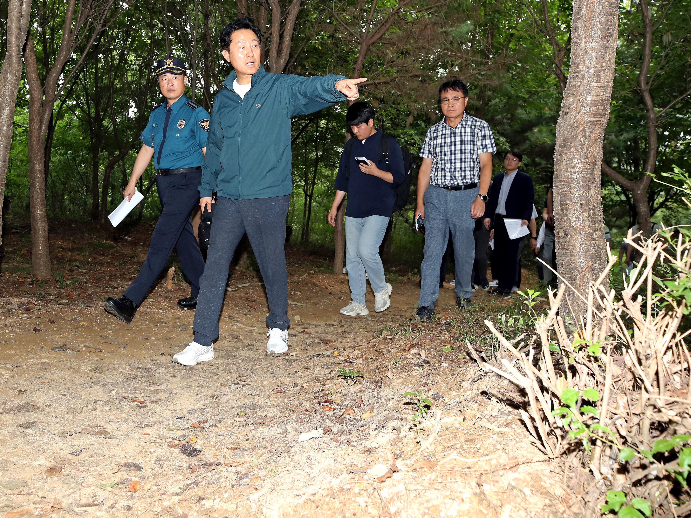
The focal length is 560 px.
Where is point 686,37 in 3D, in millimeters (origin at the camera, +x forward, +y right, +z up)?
(8987, 5577, 3623)

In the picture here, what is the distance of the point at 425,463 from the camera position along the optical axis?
242 cm

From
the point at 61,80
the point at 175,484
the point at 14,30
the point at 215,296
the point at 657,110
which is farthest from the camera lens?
the point at 61,80

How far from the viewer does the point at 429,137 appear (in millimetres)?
5594

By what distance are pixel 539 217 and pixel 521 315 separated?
42.5 feet

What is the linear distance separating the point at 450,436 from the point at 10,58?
16.7 feet

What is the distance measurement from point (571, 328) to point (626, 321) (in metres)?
1.83

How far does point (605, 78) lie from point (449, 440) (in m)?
2.13

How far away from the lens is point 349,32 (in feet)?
28.0

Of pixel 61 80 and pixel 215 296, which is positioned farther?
pixel 61 80

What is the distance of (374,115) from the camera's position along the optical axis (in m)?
6.35

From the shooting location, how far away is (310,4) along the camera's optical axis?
30.2 feet

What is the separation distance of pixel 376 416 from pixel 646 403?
1.51 metres

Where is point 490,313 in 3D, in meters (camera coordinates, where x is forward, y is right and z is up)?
(5.09, 1.33, -0.50)

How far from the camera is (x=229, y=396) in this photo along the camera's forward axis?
3.76m

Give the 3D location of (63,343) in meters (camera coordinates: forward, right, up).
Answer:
(4.53, -2.26, -0.68)

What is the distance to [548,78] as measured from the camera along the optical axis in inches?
586

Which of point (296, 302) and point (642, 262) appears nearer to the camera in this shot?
point (642, 262)

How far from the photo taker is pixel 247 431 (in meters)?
3.13

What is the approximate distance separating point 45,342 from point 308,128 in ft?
40.9

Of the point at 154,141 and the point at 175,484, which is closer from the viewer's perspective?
the point at 175,484

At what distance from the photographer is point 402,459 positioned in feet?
8.27

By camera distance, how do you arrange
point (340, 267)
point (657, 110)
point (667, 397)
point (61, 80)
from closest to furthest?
1. point (667, 397)
2. point (340, 267)
3. point (657, 110)
4. point (61, 80)
